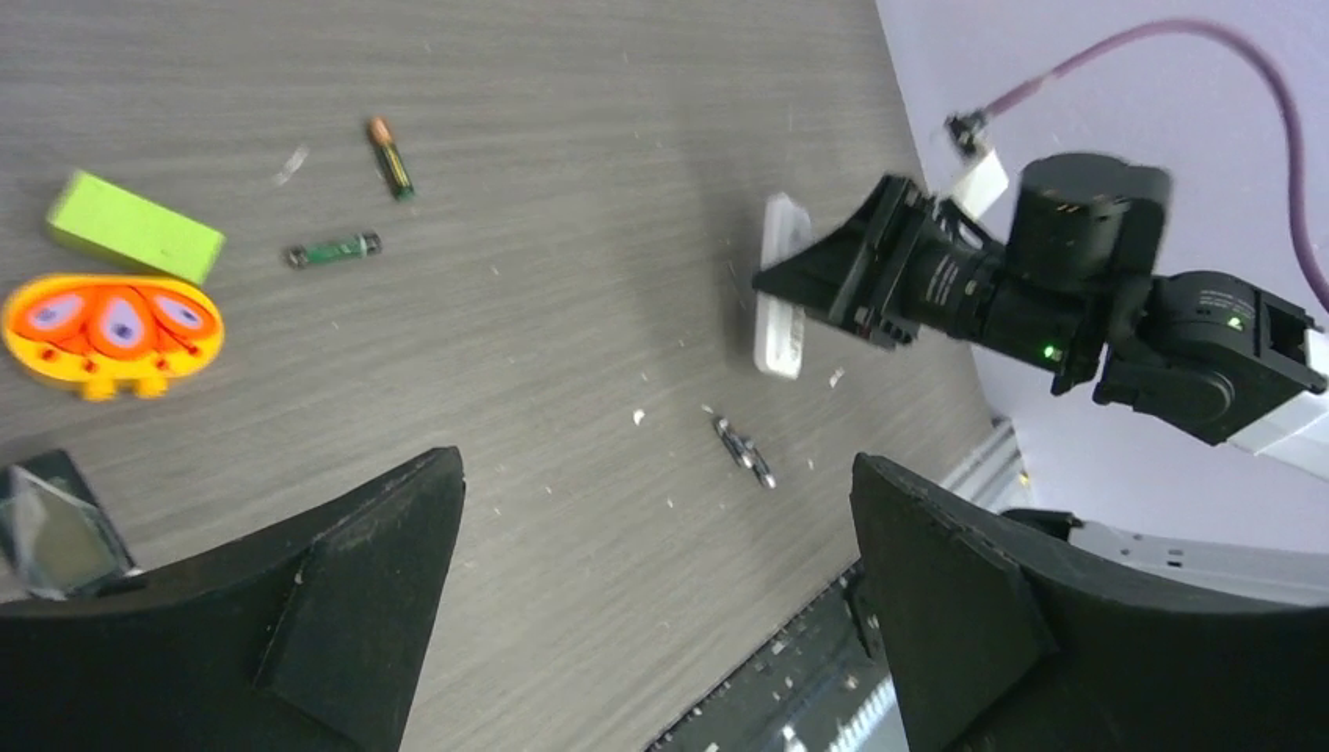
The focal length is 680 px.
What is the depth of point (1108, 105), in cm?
66.7
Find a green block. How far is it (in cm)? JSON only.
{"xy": [108, 223], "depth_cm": 25.7}
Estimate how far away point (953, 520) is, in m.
0.10
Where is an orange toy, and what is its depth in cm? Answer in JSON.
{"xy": [108, 332], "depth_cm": 24.6}
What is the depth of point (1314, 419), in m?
0.33
